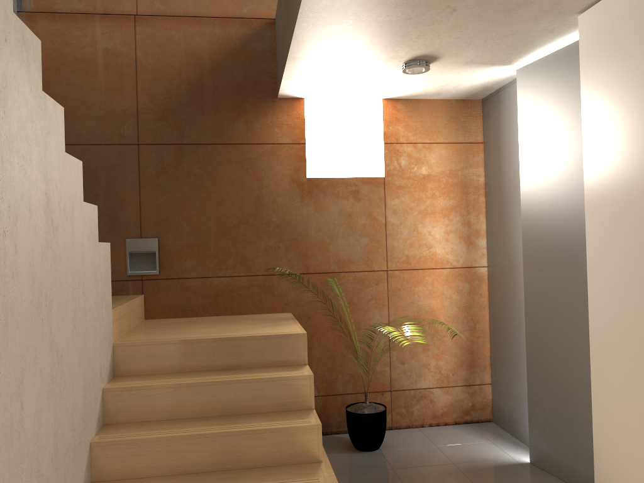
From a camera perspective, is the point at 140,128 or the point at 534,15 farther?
the point at 140,128

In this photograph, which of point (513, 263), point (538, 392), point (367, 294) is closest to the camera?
point (538, 392)

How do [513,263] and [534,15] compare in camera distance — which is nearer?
[534,15]

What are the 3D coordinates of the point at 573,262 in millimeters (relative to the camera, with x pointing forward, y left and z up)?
(3130, -1413, -118)

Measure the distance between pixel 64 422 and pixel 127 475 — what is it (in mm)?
526

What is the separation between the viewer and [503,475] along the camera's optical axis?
3353 mm

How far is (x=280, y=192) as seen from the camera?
4.14 metres

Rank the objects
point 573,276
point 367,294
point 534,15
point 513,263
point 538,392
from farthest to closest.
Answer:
1. point 367,294
2. point 513,263
3. point 538,392
4. point 573,276
5. point 534,15

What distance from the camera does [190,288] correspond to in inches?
159

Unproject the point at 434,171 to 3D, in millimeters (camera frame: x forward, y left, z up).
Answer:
(4318, -869, 543)

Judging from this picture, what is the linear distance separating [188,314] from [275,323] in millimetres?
809

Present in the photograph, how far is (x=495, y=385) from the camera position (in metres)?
4.28

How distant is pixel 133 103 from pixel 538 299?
3.05 metres

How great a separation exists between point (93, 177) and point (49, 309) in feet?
7.02

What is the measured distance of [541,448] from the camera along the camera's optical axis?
3.43m

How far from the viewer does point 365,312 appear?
13.9ft

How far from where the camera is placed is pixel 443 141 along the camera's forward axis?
433 centimetres

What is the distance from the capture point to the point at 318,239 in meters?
4.18

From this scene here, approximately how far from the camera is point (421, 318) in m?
4.29

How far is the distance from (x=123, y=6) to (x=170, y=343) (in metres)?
2.59

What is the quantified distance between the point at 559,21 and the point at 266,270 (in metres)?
2.46

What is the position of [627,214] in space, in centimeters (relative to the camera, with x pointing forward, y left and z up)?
(245, -135, 12)

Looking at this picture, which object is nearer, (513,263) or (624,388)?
(624,388)
